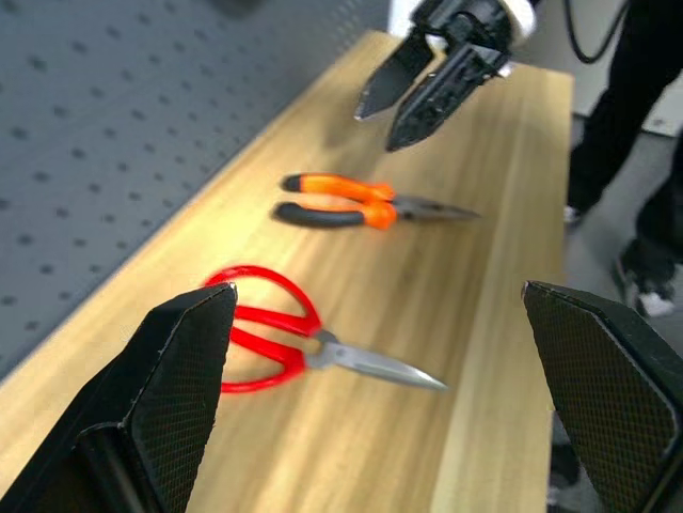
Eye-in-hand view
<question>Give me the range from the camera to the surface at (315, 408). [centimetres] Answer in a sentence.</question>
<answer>In camera coordinates, the surface at (315, 408) has a depth of 23.1 cm.</answer>
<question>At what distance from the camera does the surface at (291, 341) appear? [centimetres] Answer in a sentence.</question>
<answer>The distance between the lens and the surface at (291, 341) is 26.0 cm.</answer>
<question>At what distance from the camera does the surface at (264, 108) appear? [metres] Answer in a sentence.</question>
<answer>The depth of the surface at (264, 108) is 0.404 m.</answer>
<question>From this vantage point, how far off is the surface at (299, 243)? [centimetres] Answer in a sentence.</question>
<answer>The surface at (299, 243) has a depth from the camera of 31.4 cm.</answer>
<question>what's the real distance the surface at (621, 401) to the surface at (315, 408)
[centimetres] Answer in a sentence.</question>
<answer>A string stretched from the surface at (621, 401) to the surface at (315, 408) would measure 18.4 cm.</answer>
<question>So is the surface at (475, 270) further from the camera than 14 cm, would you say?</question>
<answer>Yes</answer>
